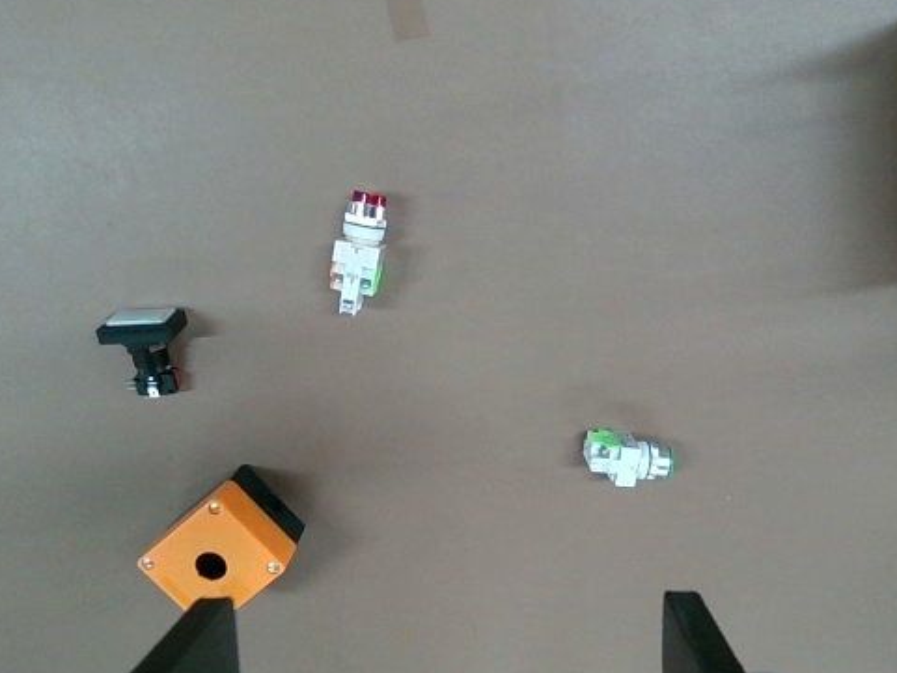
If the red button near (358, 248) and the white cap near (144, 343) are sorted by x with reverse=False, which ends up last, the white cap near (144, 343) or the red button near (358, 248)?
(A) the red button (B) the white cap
(A) the red button
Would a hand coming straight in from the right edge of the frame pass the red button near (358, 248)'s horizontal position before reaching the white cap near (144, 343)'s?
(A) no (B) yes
(B) yes
